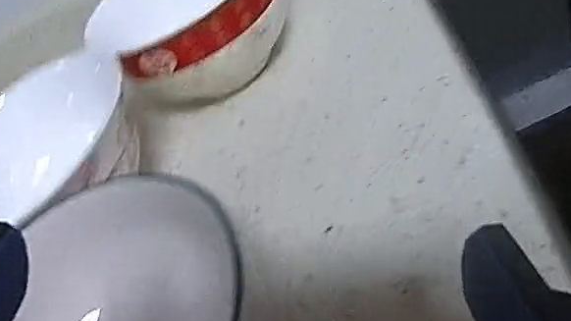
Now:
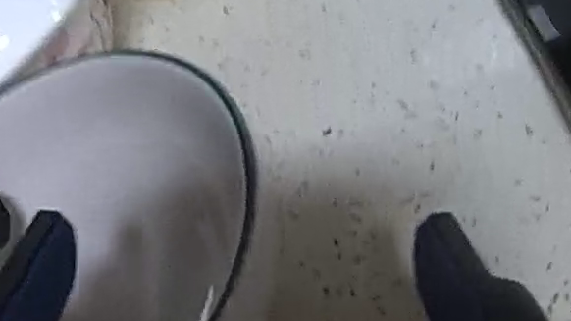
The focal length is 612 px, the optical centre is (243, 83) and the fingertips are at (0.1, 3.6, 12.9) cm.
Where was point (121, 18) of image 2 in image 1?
[149, 135]
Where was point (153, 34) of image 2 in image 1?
[179, 148]
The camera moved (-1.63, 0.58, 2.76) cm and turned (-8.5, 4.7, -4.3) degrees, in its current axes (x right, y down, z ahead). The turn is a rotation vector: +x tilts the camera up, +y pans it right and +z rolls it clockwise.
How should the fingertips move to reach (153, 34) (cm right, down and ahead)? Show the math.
In image 1: (179, 148)
Lens distortion: small
Without the rotation = (179, 148) rotated by (8.5, -4.7, 4.3) degrees = (127, 50)
Parallax in x = 127 - 153 = -26 px
Pixels from centre = 127 - 243 = -116 px
Depth = (focal length * move right - pixels from centre * move ahead) / parallax = (612 * (-1.63) - (-116) * 2.76) / (-26) = (-997.56 - (-320.16)) / (-26) = -677.4 / (-26) = 26.1 cm
Right of the camera = (x - centre x) * depth / focal length = (153 - 243) * 26.1 / 612 = -3.8 cm
Down from the camera = (y - centre y) * depth / focal length = (34 - 83) * 26.1 / 612 = -2.1 cm
From the fingertips = (right, down, depth) - fingertips = (-3.8, -2.1, 26.1) - (0.1, 3.6, 12.9) = (-3.9, -5.7, 13.2) cm
Between the fingers? no
